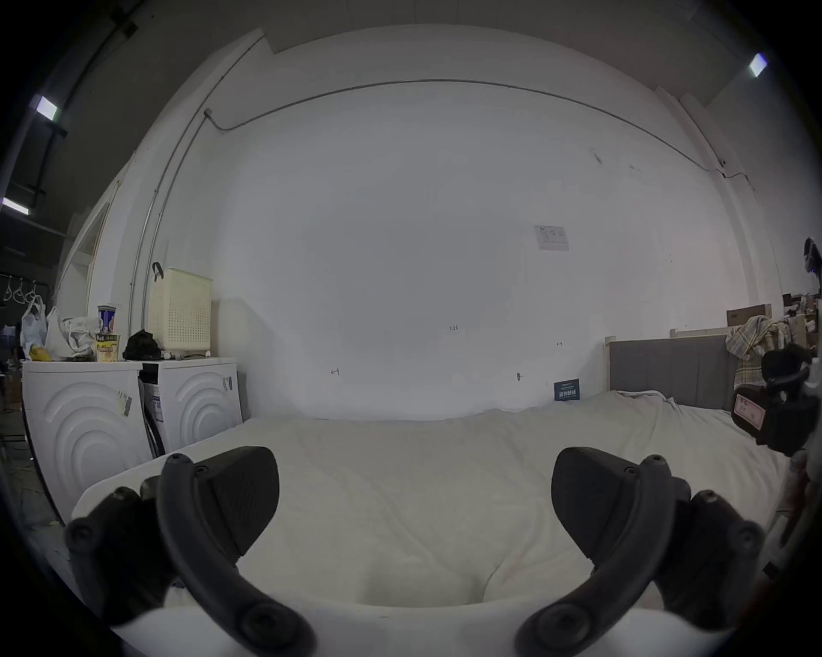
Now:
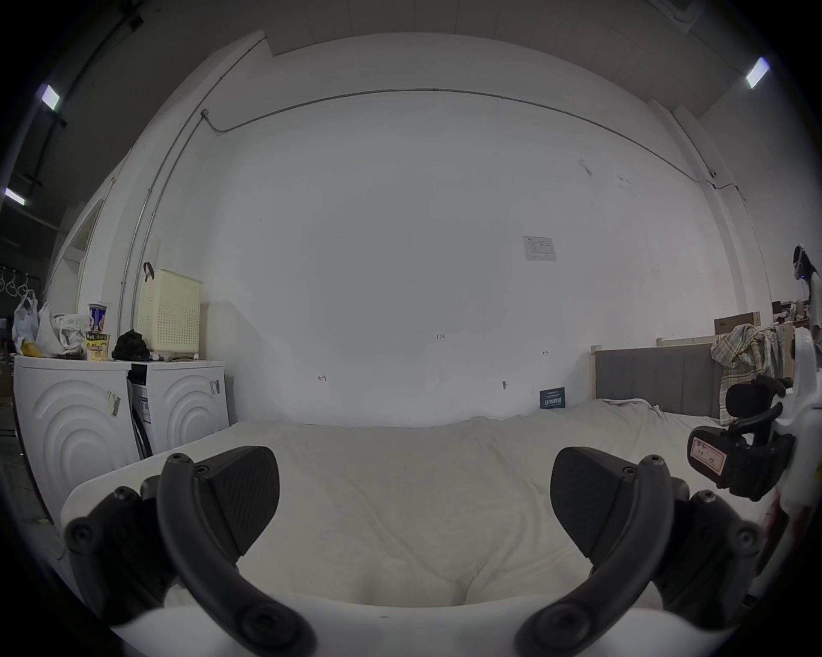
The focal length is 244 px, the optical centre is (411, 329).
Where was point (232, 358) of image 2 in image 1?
[244, 354]
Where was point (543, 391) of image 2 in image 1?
[558, 382]
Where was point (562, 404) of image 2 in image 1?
[577, 396]
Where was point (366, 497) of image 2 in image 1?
[382, 492]
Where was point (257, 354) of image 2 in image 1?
[269, 349]
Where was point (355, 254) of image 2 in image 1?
[365, 247]
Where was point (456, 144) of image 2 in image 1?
[464, 134]
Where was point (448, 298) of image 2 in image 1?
[460, 289]
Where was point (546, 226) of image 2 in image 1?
[557, 216]
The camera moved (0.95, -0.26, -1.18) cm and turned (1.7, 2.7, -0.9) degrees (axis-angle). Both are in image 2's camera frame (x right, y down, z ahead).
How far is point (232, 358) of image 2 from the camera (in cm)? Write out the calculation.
In image 1: (244, 354)
Lens distortion: too large to triangulate
Estimated depth ≈ 125.6 cm
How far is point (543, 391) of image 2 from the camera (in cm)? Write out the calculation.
In image 1: (558, 382)
Lens distortion: too large to triangulate
Estimated depth ≈ 122.6 cm
